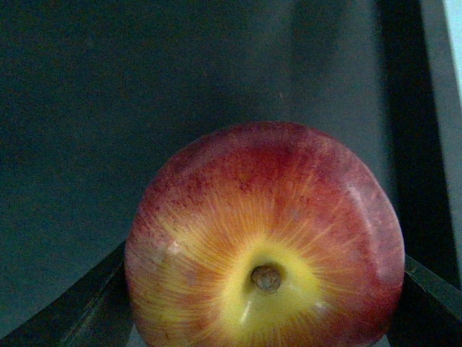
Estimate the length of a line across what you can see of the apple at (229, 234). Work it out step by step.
Real size ≈ 6.6 cm
Edge pixels: (129, 234), (401, 234)
Size in pixels = 401 − 129 = 272 px
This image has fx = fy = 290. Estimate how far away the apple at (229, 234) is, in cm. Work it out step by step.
Depth = focal length × real size ÷ size in pixels = 290 × 6.6 ÷ 272 = 7.0 cm
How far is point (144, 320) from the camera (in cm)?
6.8
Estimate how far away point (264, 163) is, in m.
0.063
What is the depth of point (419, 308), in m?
0.070
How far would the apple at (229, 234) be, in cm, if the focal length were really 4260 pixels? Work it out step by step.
Depth = focal length × real size ÷ size in pixels = 4260 × 6.6 ÷ 272 = 103.4 cm
